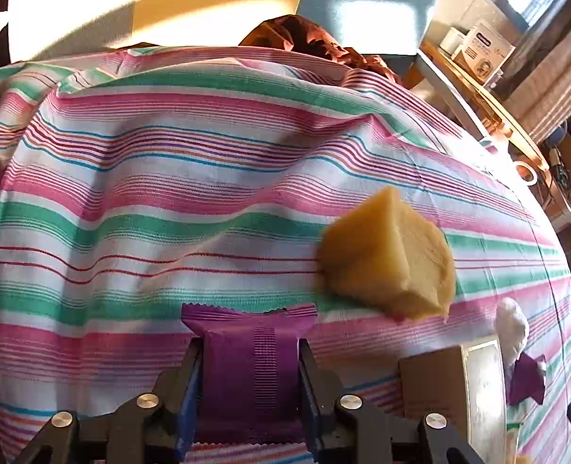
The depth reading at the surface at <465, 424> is 103 mm.
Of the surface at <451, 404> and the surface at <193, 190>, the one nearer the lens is the surface at <451, 404>.
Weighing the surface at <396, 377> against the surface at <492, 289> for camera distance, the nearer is the surface at <396, 377>.
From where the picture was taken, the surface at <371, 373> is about 150 mm away.
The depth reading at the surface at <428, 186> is 269 mm.
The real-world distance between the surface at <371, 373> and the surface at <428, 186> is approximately 199 mm.
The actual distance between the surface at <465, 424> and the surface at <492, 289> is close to 189 mm.
